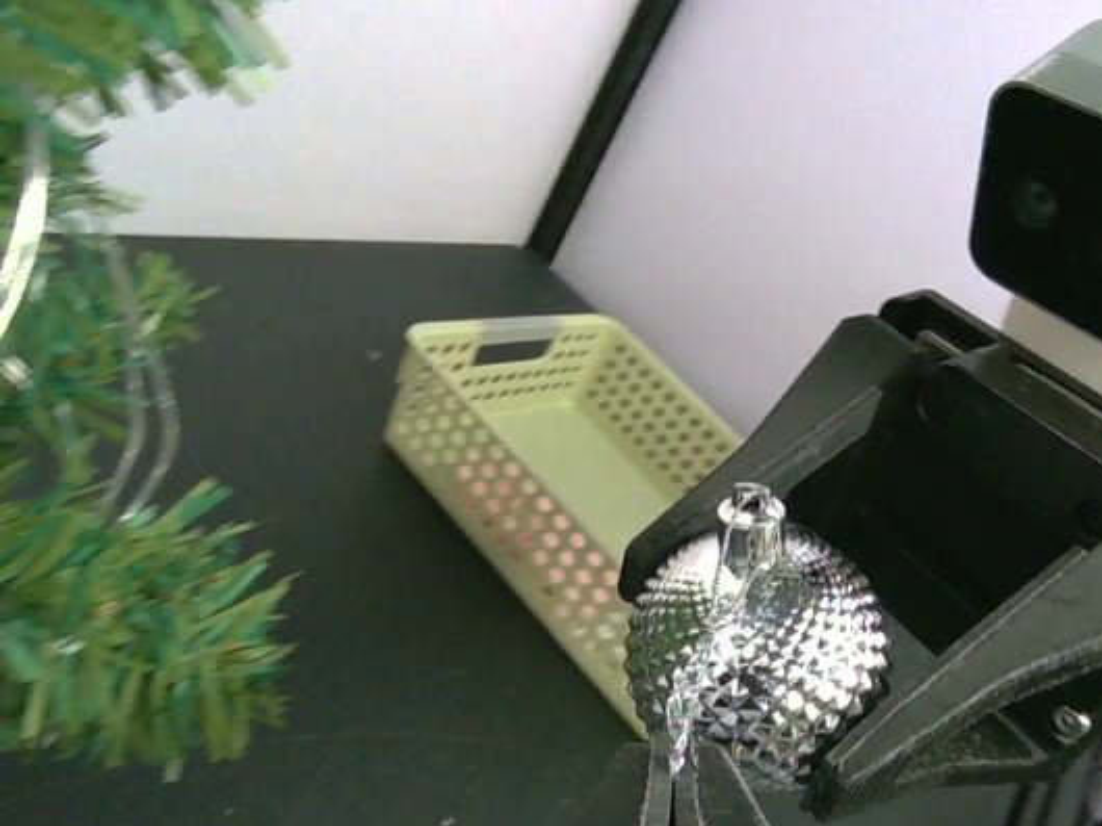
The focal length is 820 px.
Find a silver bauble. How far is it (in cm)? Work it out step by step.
Location: (755, 629)
Edge pixels: (655, 572), (839, 731)
Size in the image = √((839 - 655)² + (731 - 572)²) = 243 px
True size ≈ 4.1 cm
Depth = focal length · true size / size in the image = 820 · 4.1 / 243 = 13.8 cm
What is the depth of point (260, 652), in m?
0.167
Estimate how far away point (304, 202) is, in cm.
69.5
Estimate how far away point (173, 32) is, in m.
0.134
